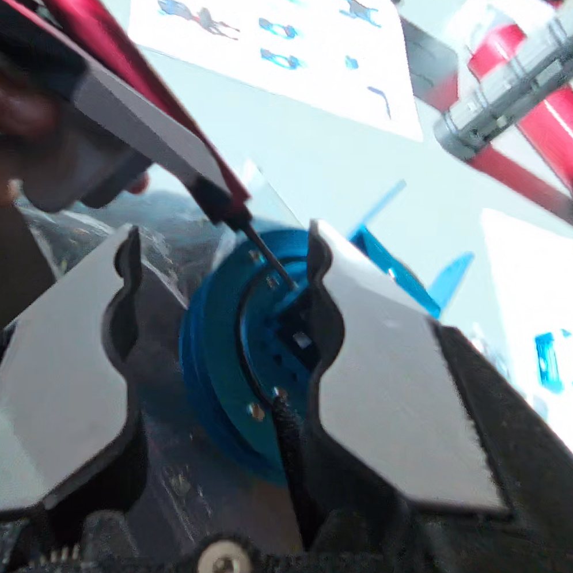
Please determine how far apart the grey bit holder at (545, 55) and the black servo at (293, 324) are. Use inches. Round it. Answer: 14in
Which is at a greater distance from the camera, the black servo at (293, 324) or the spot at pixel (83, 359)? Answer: The black servo at (293, 324)
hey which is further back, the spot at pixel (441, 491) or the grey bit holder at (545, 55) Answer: The grey bit holder at (545, 55)
